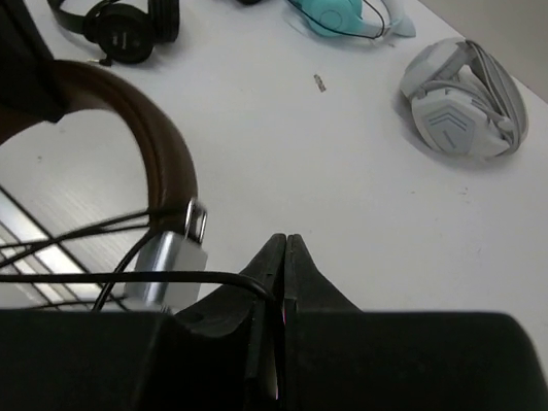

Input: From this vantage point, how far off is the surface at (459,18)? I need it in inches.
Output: 26.7 in.
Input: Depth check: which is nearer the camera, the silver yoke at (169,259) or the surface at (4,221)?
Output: The silver yoke at (169,259).
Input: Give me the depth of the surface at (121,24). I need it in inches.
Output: 18.7 in.
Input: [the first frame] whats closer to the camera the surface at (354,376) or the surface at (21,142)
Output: The surface at (354,376).
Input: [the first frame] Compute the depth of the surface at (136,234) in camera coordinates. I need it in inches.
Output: 17.2 in.
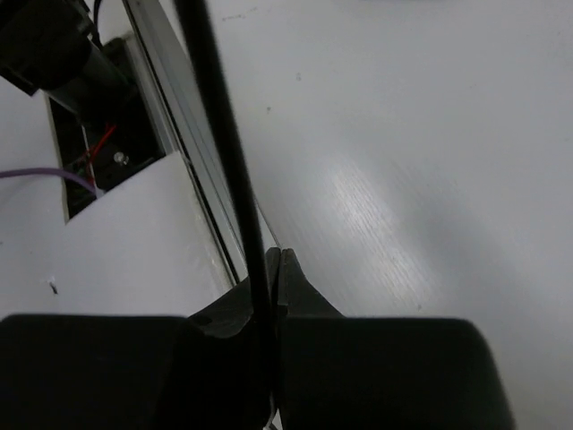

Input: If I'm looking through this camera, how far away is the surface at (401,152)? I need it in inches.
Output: 10.1 in.
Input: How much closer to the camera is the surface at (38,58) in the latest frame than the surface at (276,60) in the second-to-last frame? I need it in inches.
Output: 12.3 in.
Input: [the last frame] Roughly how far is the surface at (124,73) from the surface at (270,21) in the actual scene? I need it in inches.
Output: 6.4 in.
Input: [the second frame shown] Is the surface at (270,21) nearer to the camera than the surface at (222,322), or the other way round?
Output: The surface at (222,322).
